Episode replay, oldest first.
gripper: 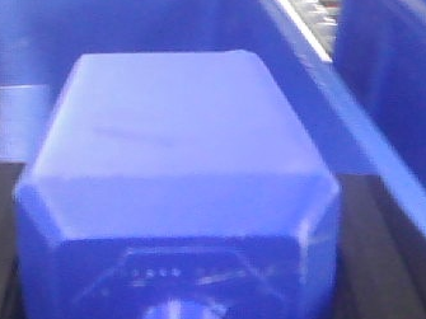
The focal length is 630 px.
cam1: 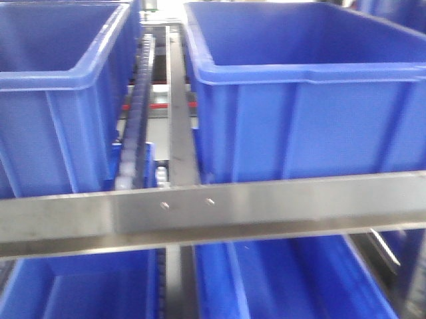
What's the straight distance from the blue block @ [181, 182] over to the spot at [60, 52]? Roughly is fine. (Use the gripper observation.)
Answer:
617 millimetres
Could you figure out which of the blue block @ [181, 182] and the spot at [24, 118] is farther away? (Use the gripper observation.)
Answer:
The spot at [24, 118]
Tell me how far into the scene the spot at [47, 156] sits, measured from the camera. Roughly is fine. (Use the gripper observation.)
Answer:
88 millimetres
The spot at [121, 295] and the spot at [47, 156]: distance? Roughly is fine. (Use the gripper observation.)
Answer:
22 millimetres
